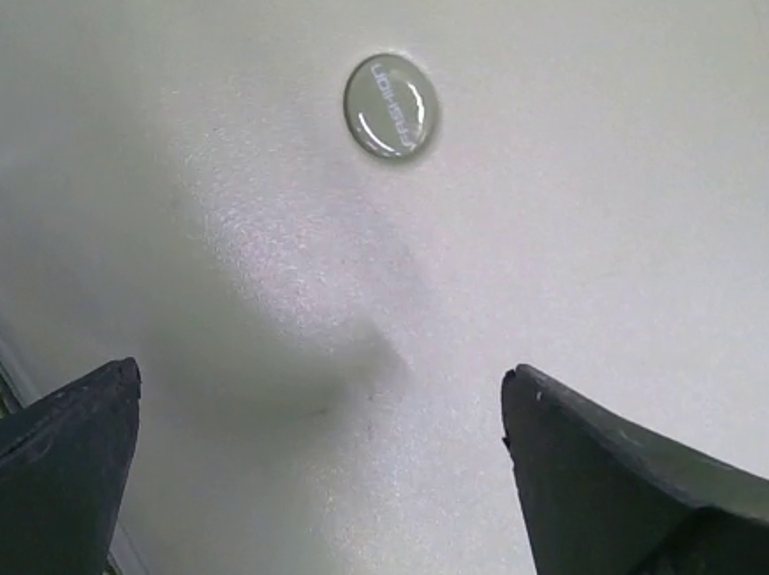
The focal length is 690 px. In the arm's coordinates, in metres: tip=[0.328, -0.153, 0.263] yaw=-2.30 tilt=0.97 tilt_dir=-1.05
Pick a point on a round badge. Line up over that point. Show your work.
Round badge: at (391, 106)
Going straight down, the gripper lands at: (285, 374)
Gap right in the picture ≈ 0.026 m
Gap up in the picture ≈ 0.068 m
Picture right, in the arm's axes = (cos(yaw), sin(yaw)) = (cos(-2.30), sin(-2.30)) = (-0.666, -0.746)
Picture up, in the arm's axes = (-sin(yaw), cos(yaw)) = (0.746, -0.666)
Move = gap right × picture right + gap up × picture up = 0.026 × (-0.666, -0.746) + 0.068 × (0.746, -0.666) = (0.033, -0.065) m
Target = tip + move = (0.328, -0.153) + (0.033, -0.065) = (0.361, -0.218) m
Distance to move = √(0.033² + (-0.065)²) = 0.073 m
Already lined up (within 0.02 m)? 0.073 ≥ 0.02, so no
